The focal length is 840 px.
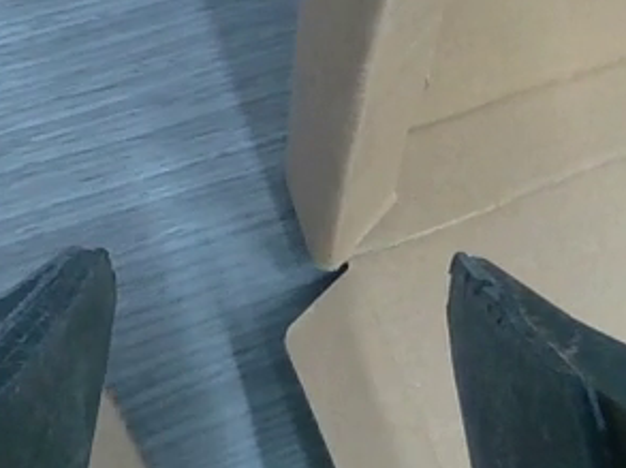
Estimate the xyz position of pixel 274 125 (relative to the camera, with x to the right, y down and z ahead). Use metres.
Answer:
(-0.010, -0.030, 0.227)

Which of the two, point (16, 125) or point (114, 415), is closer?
point (114, 415)

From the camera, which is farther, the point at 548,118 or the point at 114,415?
the point at 548,118

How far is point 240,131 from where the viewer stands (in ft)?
0.735

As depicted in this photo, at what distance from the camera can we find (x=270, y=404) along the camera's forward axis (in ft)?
0.711

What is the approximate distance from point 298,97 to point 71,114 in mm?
68

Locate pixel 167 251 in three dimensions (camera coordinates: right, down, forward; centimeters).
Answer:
(-3.7, 0.4, 21.6)

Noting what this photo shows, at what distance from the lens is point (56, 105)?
214mm

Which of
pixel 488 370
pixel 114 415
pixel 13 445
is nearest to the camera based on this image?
pixel 13 445

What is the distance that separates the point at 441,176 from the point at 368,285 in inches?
1.48

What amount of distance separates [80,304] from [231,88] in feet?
0.364

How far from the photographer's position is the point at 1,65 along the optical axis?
0.211 metres

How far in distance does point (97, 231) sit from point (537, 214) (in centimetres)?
12.2

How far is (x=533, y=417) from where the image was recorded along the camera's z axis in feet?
0.339

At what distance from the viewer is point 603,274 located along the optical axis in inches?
9.59

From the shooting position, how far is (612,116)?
25.2 cm

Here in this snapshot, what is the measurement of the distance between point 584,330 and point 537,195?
0.457 feet

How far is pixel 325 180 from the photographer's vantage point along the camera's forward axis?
188 mm

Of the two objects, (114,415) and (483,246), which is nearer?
(114,415)

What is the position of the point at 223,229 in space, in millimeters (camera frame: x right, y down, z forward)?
(-23, -1, 220)

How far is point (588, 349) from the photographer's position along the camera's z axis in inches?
3.95

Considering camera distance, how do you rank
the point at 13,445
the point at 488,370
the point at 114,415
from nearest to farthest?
the point at 13,445 < the point at 488,370 < the point at 114,415

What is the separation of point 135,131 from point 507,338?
5.24 inches
